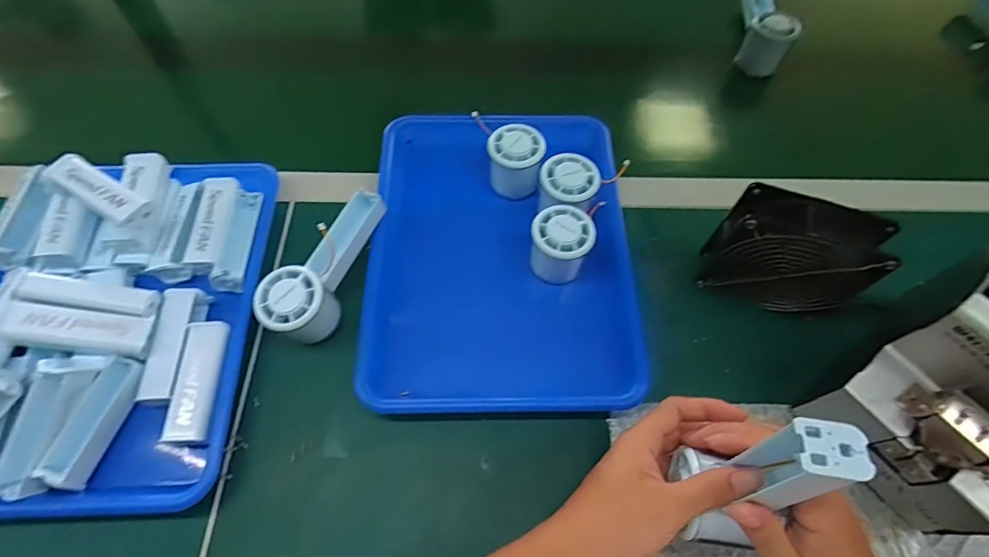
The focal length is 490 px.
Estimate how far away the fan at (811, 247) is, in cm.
43.2
